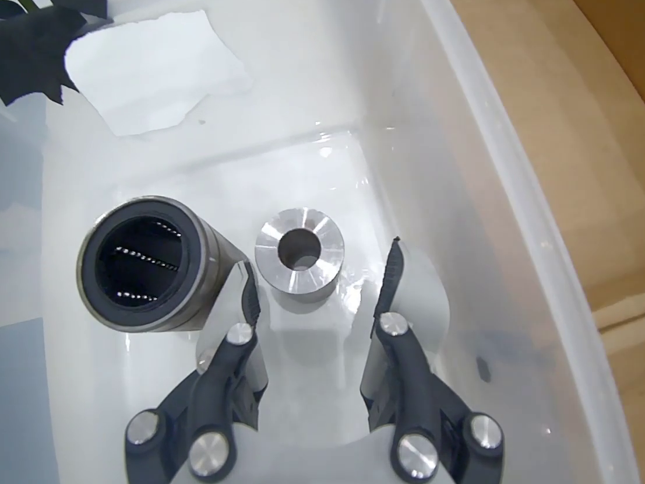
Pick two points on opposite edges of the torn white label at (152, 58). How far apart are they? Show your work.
Physical size ≈ 5.3 cm
Opposite edges: (140, 21), (175, 125)
Size in the image = √((175 - 140)² + (125 - 21)²) = 110 px
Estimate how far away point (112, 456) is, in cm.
15.1
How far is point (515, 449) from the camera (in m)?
0.092
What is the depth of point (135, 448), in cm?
6.3
